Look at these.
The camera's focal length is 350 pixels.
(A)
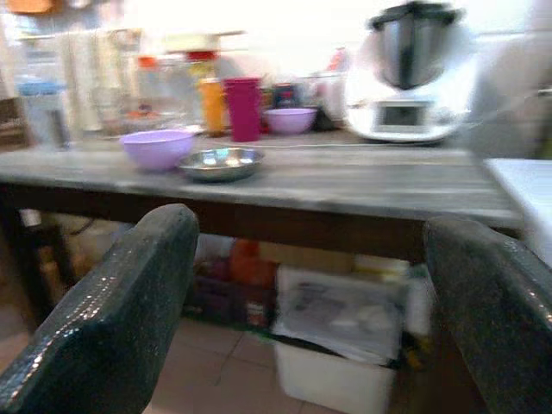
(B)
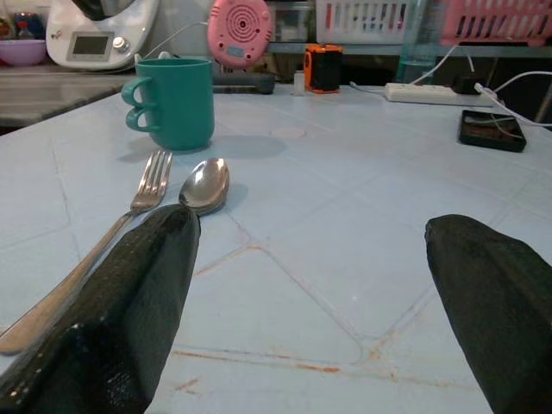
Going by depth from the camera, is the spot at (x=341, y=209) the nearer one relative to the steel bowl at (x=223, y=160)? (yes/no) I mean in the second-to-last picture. yes
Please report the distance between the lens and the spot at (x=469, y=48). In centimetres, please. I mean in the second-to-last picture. 82.1 cm
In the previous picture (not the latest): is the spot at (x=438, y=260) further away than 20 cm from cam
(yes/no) no
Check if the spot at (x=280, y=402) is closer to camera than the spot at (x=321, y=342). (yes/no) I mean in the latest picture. yes
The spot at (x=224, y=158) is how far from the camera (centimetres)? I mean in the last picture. 38.7 cm
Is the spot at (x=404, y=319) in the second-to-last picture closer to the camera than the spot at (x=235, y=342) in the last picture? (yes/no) no
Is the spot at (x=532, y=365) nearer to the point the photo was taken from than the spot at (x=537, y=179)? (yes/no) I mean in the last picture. yes
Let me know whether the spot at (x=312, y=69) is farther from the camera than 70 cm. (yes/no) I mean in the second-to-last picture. yes
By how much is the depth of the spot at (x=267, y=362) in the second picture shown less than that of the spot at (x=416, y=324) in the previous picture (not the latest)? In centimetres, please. 74.3 cm
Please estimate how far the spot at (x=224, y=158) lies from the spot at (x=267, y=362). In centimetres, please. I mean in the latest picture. 26.1 cm
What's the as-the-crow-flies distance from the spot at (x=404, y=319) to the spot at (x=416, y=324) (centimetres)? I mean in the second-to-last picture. 3.2 cm
